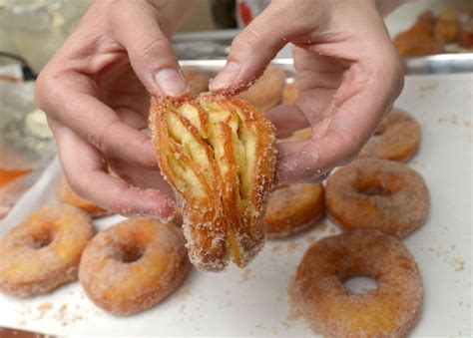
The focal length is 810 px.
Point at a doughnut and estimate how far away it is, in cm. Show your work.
Position in the image: (216, 173)
Edge pixels: (200, 96), (237, 265)
Apparent size = sqrt((237 - 200)^2 + (265 - 96)^2) = 173 px
Physical size: about 7.7 cm
Distance from the camera = focal length * physical size / apparent size = 810 * 7.7 / 173 = 36.1 cm
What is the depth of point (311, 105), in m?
0.487
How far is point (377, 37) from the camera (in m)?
0.398
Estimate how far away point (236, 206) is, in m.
0.354
